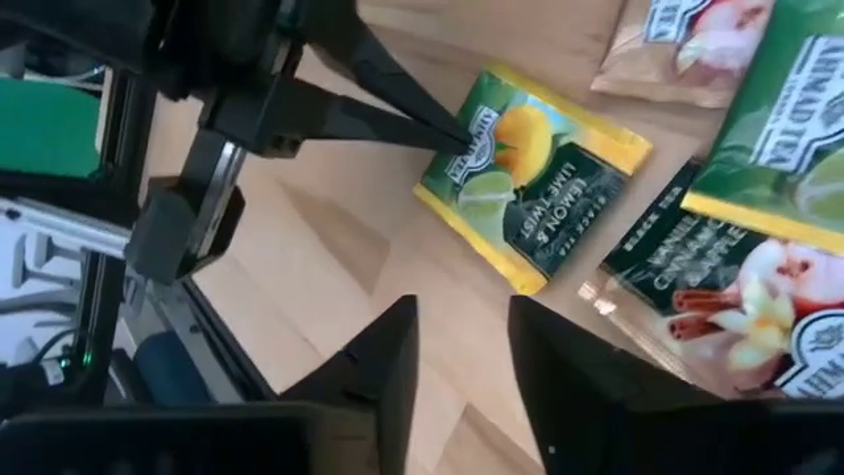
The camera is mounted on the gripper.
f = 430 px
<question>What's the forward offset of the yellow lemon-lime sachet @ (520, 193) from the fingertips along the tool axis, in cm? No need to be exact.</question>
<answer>6 cm</answer>
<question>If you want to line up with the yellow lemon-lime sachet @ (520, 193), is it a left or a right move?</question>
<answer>right</answer>
